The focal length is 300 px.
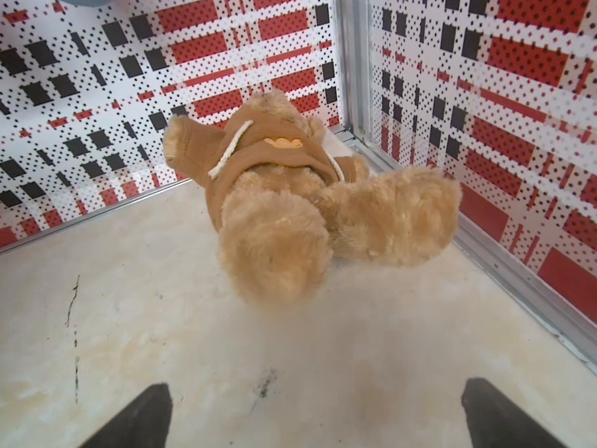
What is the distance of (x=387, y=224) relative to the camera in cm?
19.5

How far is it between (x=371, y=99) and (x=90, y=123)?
0.395 meters

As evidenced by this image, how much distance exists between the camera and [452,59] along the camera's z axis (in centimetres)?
31.1

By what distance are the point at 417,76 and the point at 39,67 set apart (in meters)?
0.442

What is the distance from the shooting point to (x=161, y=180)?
484 mm

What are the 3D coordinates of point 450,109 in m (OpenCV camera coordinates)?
(0.172, -0.119, 0.336)

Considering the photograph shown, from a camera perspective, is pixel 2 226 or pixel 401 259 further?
pixel 2 226

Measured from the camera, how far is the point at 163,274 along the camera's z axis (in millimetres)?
332

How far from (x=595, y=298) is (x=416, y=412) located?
0.655 ft

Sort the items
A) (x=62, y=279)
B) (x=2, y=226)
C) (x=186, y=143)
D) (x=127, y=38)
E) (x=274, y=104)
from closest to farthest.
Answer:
(x=186, y=143), (x=274, y=104), (x=62, y=279), (x=127, y=38), (x=2, y=226)

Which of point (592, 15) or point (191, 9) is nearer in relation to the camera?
point (592, 15)

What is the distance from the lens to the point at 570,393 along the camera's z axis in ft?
0.614

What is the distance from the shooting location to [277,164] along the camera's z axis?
0.896ft

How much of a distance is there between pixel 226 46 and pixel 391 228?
0.349 meters

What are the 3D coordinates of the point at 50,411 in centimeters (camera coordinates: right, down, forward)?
(-19.7, 14.0, 24.8)

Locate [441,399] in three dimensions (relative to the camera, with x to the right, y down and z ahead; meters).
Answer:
(0.099, 0.112, 0.199)

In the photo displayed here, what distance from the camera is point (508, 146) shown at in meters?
0.282

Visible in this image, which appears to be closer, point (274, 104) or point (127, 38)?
point (274, 104)

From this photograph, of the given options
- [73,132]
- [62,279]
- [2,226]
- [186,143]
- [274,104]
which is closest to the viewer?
[186,143]

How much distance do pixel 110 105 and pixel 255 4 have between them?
0.736 ft

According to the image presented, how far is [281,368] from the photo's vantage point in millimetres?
236

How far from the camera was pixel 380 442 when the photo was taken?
0.621 ft

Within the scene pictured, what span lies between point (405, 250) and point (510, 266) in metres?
0.194
